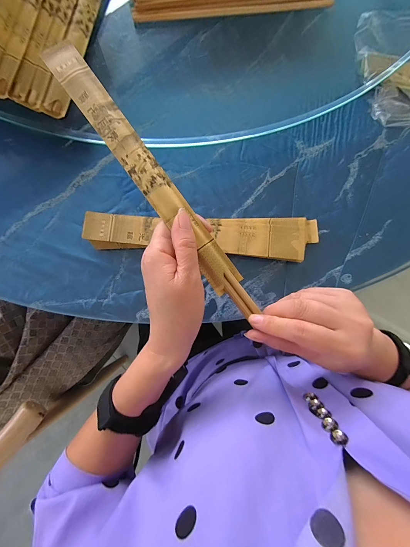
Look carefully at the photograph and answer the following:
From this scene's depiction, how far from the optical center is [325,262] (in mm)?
337

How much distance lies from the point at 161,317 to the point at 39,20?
361mm

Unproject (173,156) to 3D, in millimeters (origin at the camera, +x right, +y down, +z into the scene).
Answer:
(-42, -153, 345)

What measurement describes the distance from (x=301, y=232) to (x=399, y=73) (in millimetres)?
267

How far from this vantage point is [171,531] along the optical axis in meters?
0.174

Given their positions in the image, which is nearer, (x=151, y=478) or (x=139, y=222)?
(x=151, y=478)

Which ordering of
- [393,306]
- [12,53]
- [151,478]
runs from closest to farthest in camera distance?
1. [151,478]
2. [12,53]
3. [393,306]

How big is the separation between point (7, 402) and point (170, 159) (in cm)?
50.3

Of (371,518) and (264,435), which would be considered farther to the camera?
(264,435)

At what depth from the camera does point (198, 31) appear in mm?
328

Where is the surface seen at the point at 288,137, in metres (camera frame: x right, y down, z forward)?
(0.113, -0.185, 0.359)

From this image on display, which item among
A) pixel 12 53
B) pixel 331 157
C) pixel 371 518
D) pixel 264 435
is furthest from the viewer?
pixel 331 157

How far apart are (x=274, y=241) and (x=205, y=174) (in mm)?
126

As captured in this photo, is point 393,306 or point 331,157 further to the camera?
point 393,306

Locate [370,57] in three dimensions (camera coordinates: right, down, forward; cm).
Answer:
(22.4, -29.2, 35.6)

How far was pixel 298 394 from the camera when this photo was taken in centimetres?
25.3

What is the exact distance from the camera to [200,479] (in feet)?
0.630

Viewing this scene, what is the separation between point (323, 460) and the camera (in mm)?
183

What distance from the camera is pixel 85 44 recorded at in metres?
0.317

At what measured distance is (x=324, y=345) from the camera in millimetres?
200

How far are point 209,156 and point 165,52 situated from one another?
13.4 centimetres

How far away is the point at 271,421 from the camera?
22.1 cm

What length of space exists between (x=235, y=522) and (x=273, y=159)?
36.8 centimetres
